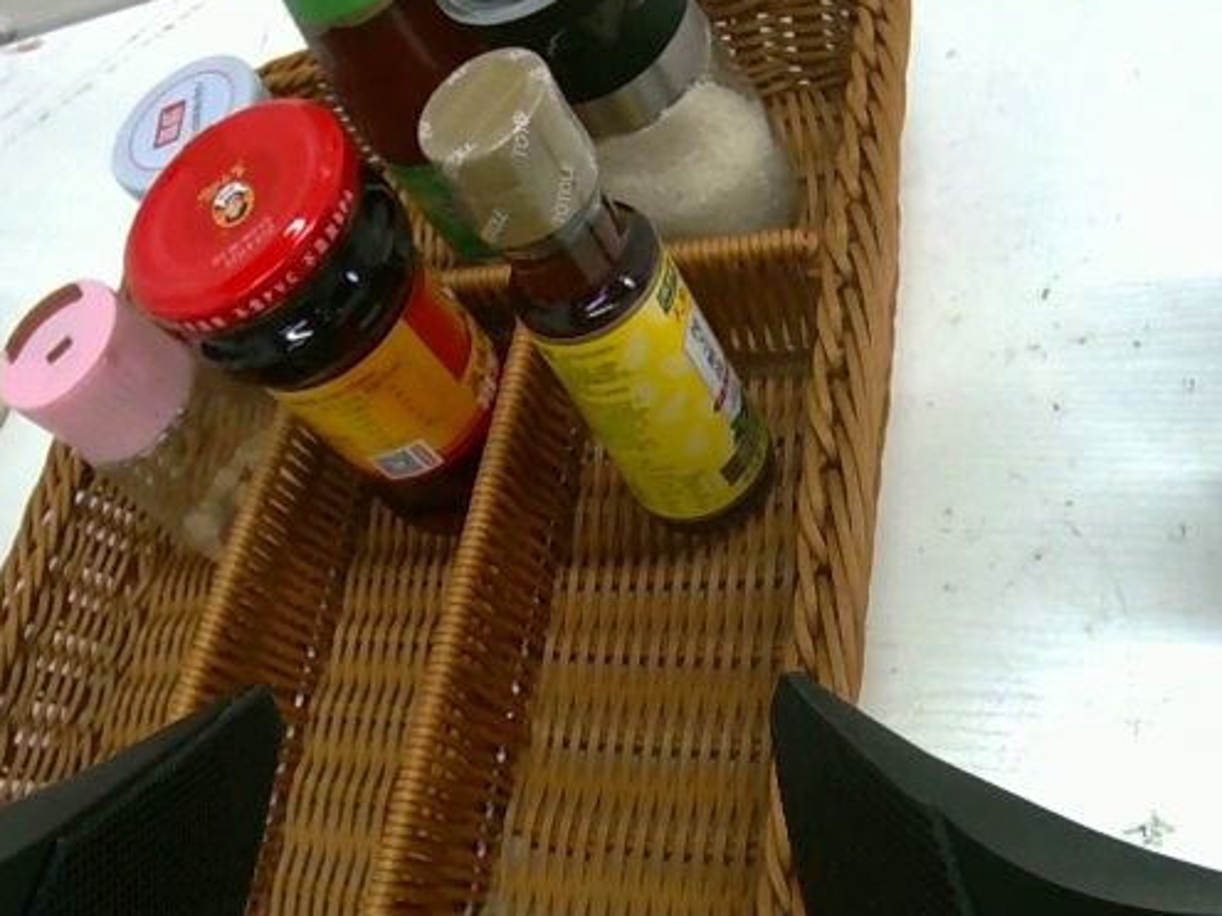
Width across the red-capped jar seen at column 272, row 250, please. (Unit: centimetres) 5.6 cm
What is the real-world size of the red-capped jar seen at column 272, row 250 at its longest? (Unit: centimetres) 10.6 cm
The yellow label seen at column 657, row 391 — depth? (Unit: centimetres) 23.5 cm
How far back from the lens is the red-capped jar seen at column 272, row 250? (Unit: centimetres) 22.0 cm
